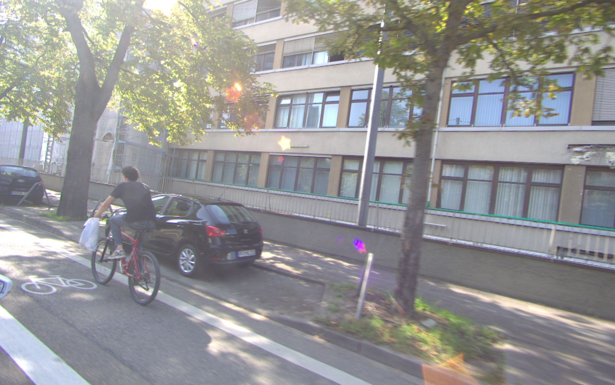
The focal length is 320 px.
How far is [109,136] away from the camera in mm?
28430

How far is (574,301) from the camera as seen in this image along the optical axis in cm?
649

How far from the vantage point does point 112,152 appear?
25029 millimetres

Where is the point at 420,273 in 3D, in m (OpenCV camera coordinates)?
(2.83, 1.78, 8.04)

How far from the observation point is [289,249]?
965 cm

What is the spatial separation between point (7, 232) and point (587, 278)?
499 inches

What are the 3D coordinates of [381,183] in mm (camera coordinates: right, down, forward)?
(4200, -1014, 18451)

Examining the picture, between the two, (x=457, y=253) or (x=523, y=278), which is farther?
(x=457, y=253)

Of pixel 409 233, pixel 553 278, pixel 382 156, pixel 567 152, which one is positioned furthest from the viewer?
pixel 382 156

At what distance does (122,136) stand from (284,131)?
49.8 feet

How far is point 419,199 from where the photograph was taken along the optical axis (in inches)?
175

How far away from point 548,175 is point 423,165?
45.4 feet

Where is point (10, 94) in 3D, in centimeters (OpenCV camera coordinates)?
(-1715, -589, 1814)

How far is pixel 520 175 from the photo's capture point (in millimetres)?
15108

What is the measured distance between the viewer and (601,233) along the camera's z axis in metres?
13.0

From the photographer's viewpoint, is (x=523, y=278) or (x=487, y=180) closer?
(x=523, y=278)

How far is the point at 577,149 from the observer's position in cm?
1363

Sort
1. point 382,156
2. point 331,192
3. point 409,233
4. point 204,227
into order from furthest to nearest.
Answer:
point 331,192 > point 382,156 > point 204,227 > point 409,233

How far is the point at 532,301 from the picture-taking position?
6846mm

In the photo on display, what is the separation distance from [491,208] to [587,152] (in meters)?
4.25

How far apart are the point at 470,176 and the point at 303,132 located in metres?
10.5

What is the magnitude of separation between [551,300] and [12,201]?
1936 cm

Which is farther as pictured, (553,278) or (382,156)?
(382,156)
